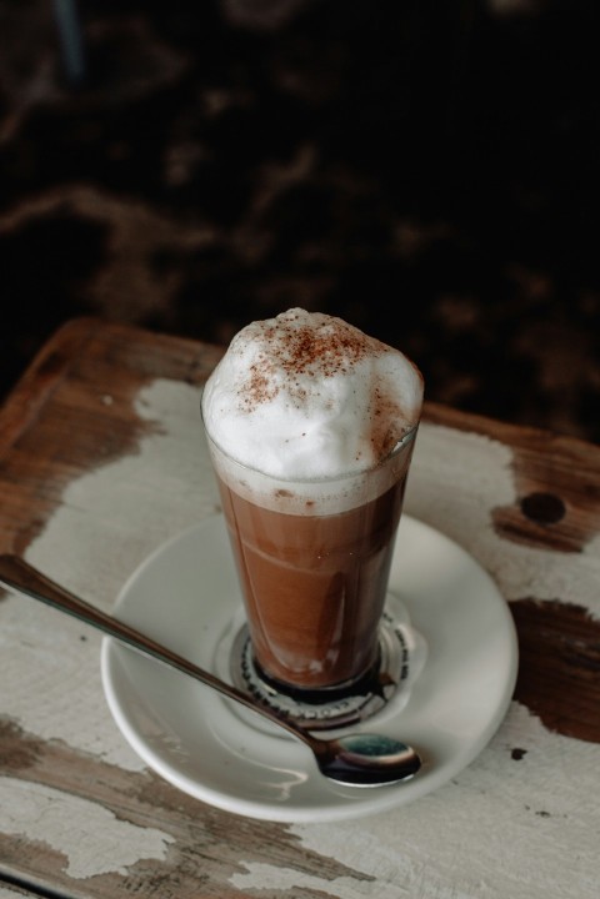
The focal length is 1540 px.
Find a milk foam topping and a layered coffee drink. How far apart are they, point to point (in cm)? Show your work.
Milk foam topping: pixel (310, 396), depth ≈ 50.6 cm
Layered coffee drink: pixel (311, 488), depth ≈ 50.9 cm
Gap across the image ≈ 3.0 cm
Depth gap = 50.9 − 50.6 = 0.3 cm
Distance = √(gap across the image² + depth gap²) = √(3.0² + 0.3²) = 3.0 cm
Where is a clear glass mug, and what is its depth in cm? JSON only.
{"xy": [313, 568], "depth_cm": 55.1}
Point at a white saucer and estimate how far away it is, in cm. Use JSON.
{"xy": [281, 762], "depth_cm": 56.5}
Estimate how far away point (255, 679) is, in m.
0.610
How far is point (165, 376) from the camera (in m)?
0.735
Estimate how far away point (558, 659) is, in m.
0.605
